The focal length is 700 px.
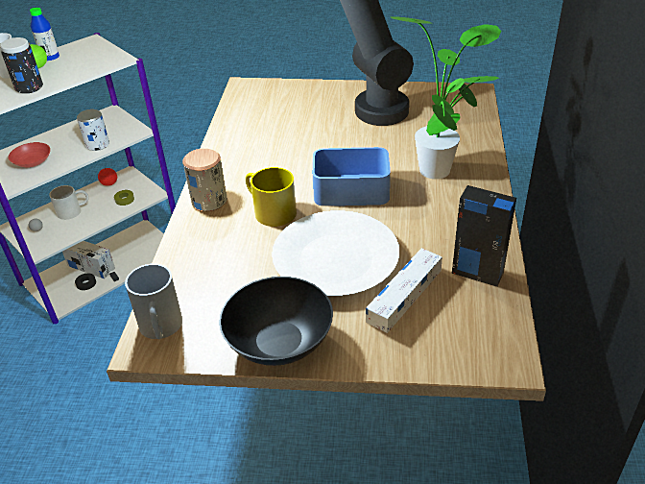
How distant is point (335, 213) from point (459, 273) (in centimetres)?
27.9

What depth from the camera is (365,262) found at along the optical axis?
4.298 ft

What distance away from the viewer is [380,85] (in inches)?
63.17

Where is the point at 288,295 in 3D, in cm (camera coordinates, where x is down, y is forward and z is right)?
(9.2, 121.6, -5.9)

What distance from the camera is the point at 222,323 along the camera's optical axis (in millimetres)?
1141

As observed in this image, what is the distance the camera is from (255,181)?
55.52 inches

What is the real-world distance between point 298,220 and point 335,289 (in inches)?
7.83

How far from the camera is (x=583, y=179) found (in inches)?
56.28

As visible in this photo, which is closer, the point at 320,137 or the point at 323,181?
the point at 323,181

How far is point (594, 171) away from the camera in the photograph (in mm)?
1346

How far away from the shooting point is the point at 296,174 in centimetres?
154.1

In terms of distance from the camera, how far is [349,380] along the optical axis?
111.0 cm

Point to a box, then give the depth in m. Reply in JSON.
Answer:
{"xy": [403, 290], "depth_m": 1.205}

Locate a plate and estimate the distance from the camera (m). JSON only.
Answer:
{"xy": [337, 252], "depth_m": 1.336}

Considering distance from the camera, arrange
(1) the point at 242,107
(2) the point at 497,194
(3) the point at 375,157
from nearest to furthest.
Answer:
(2) the point at 497,194 < (3) the point at 375,157 < (1) the point at 242,107

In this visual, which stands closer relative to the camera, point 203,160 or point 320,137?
point 203,160

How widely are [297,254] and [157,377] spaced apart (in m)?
0.343

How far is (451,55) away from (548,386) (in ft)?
2.721

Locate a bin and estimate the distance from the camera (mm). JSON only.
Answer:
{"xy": [350, 166], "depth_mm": 1512}

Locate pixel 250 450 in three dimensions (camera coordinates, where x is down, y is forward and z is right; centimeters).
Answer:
(58.7, 199.1, -20.1)

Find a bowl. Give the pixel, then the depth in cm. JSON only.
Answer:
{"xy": [275, 320], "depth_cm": 120.9}
